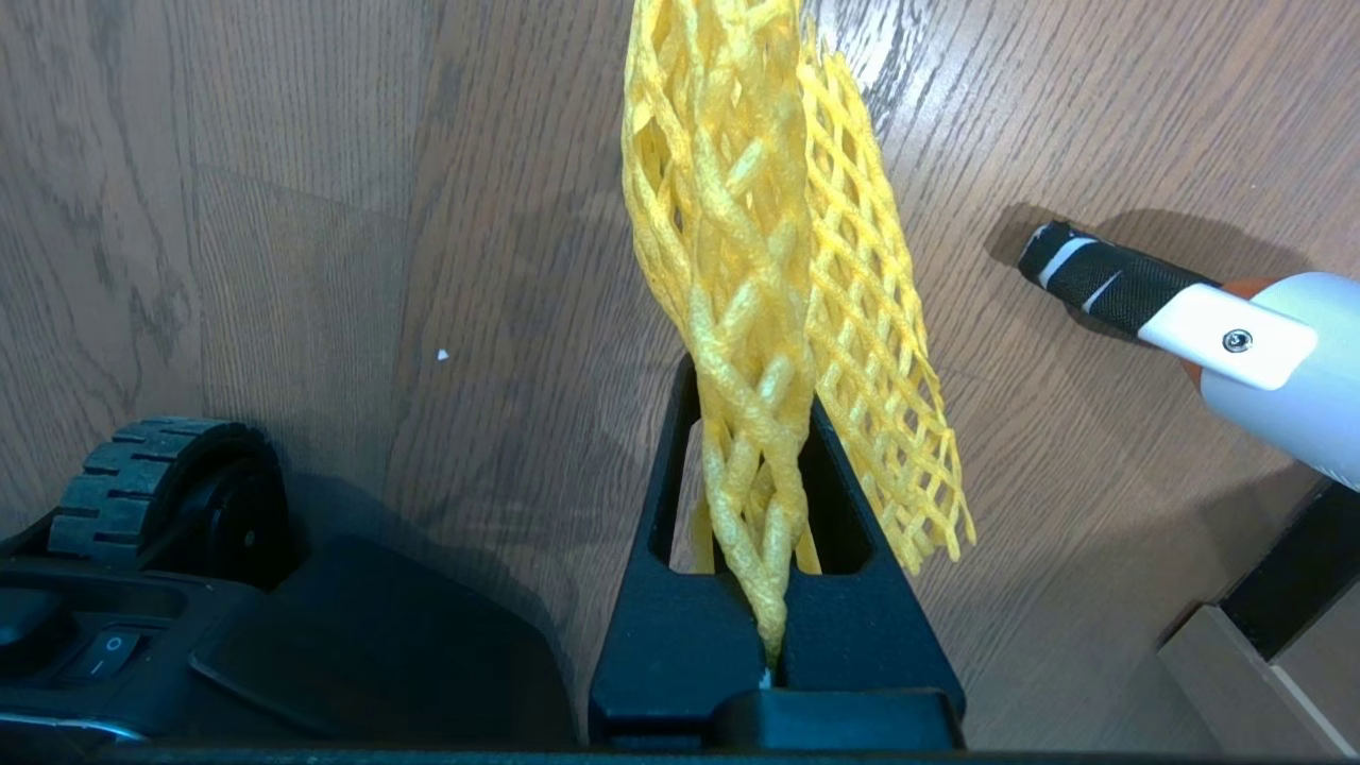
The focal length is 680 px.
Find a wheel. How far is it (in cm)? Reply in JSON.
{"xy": [134, 487], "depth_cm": 38.0}
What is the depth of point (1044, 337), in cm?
42.2
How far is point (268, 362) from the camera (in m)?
0.459
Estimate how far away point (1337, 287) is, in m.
0.283
